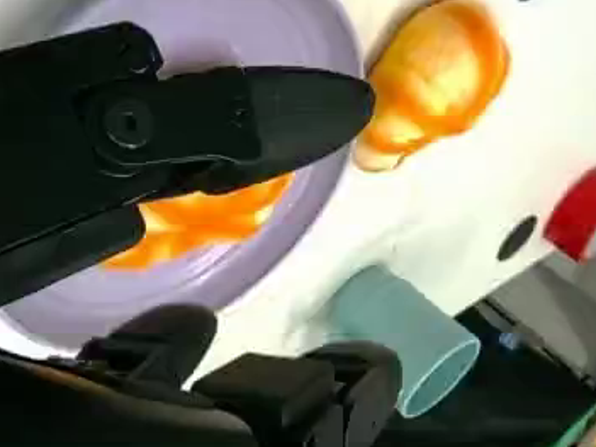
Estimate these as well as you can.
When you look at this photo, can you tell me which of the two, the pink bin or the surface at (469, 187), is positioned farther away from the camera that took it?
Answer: This image doesn't seem to have a pink bin in it.
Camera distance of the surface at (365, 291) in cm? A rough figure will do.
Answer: About 49cm from the camera.
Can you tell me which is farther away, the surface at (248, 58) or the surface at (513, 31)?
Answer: The surface at (513, 31) is further away.
